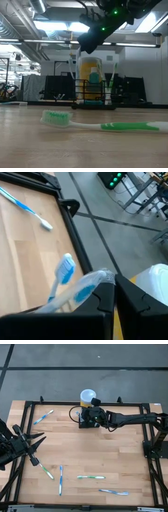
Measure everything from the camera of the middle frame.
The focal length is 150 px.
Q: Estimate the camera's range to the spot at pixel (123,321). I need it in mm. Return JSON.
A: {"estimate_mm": 81}
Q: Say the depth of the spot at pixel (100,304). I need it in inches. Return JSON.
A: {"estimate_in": 2.5}
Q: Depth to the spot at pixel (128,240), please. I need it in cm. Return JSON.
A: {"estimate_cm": 243.8}
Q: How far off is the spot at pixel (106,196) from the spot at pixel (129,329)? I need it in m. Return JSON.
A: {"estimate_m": 3.129}
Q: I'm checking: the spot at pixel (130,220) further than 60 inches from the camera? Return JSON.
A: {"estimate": true}
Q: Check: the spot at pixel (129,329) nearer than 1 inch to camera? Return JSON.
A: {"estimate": false}
